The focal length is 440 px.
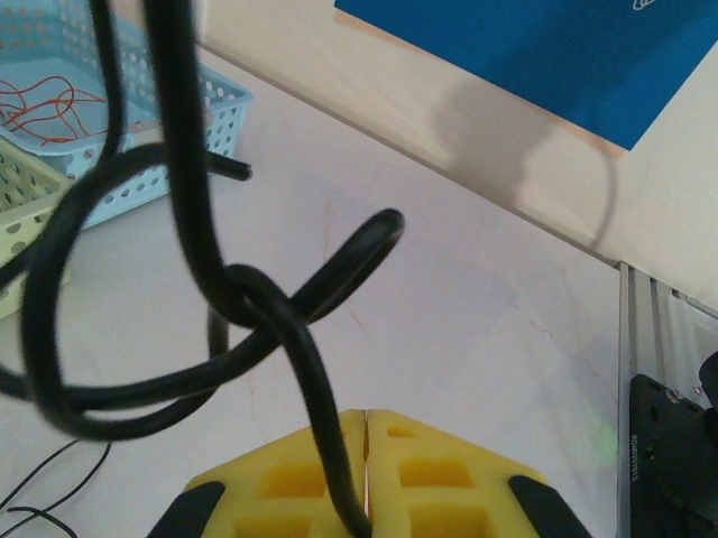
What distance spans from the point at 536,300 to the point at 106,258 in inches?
15.71

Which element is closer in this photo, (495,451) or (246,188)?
(495,451)

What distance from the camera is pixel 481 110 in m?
0.56

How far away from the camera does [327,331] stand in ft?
1.13

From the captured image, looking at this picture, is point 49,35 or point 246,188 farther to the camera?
point 49,35

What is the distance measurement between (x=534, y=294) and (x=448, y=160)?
24.0 cm

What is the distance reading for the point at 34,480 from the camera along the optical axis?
22.0cm

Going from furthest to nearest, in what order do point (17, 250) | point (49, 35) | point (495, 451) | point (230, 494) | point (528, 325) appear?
1. point (49, 35)
2. point (528, 325)
3. point (495, 451)
4. point (17, 250)
5. point (230, 494)

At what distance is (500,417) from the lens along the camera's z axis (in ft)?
1.10

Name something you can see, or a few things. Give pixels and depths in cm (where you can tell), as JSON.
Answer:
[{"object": "knot", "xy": [256, 300], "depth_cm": 5.2}, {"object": "blue basket", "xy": [219, 107], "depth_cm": 38.2}, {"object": "cables", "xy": [185, 168]}]

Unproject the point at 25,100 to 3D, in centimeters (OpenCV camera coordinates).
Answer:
(-33.0, -16.6, 43.1)

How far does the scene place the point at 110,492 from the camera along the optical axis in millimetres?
226

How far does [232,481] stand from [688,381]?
516 mm

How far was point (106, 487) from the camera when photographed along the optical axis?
0.23 meters

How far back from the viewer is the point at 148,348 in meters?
0.29

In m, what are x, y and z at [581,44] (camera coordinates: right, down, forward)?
(0.245, -0.248, 0.482)

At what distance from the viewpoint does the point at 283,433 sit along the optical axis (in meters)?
0.28

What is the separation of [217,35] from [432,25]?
0.35m
